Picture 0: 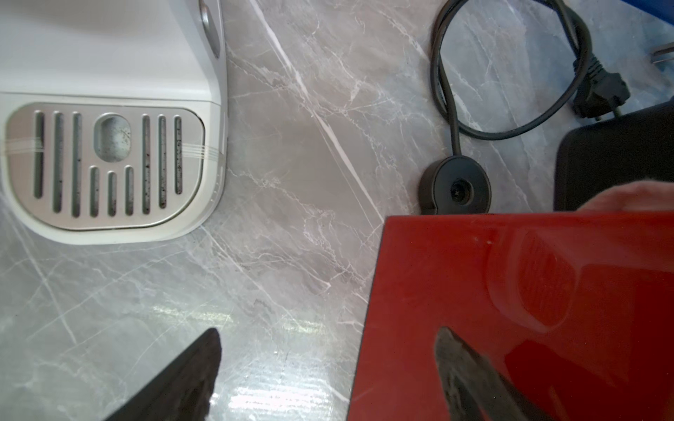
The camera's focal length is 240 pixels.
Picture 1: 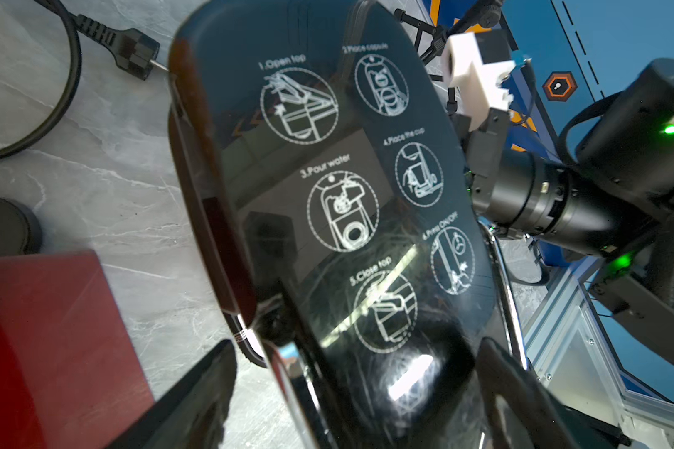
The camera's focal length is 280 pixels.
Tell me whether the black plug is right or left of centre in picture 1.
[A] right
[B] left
B

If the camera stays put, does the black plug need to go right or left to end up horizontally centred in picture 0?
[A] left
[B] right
A

